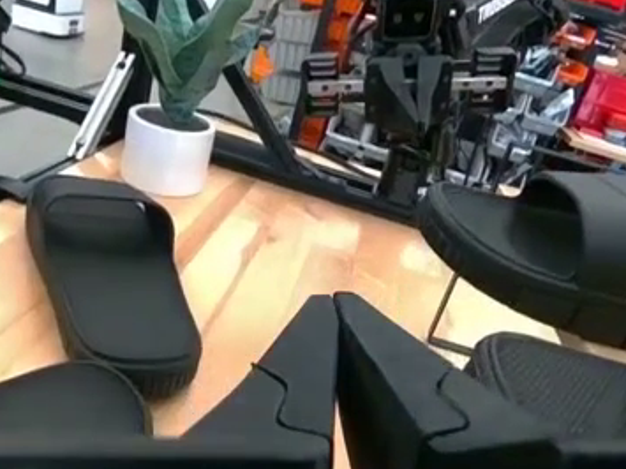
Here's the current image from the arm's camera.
Q1. what's the real distance point (318, 131) to point (184, 279)
Measure in mm. Answer in JSON.
A1. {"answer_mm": 1919}

Q2. what's the real distance point (409, 385) to point (14, 119)
Measure in mm. Answer in JSON.
A2. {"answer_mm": 2950}

Q3. what's the real distance point (110, 189) to point (302, 312)
Measure in mm. Answer in JSON.
A3. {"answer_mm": 374}

Q4. How far into the scene is point (110, 189), counting from the camera? Measure in mm. Answer in JSON.
A4. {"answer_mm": 432}

Q5. Where along the depth axis is point (302, 312), counting from the camera? Measure in mm. Answer in JSON.
A5. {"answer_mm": 95}

Q6. So is point (7, 311) further from the camera than 700 millimetres, would you say? Answer in JSON.
A6. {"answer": false}

